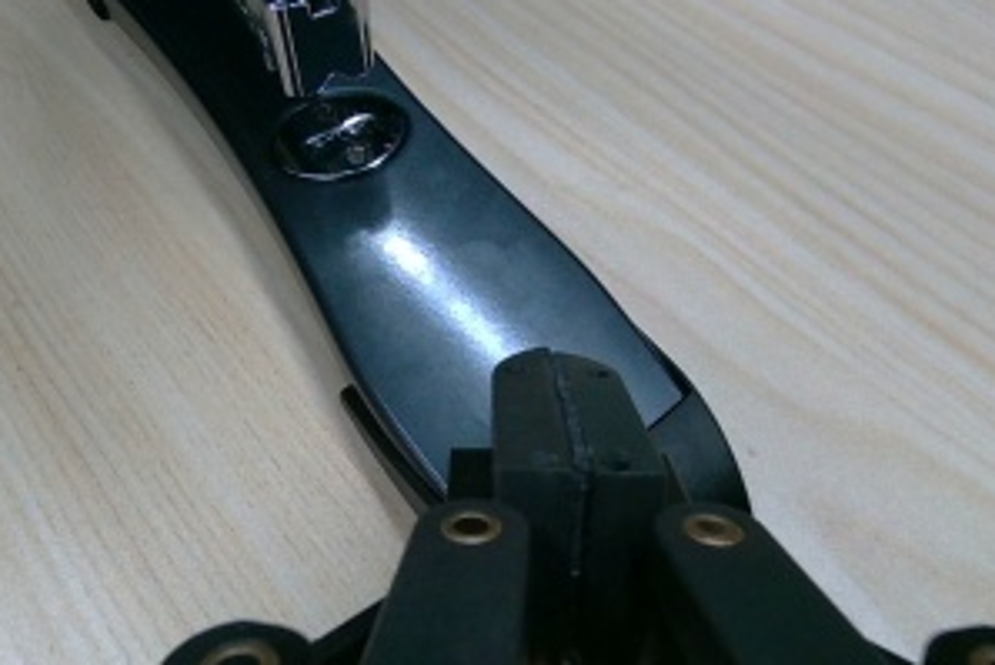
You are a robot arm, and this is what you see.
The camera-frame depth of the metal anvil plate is 15 centimetres.
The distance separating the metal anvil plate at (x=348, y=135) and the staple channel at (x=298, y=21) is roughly 3 centimetres.
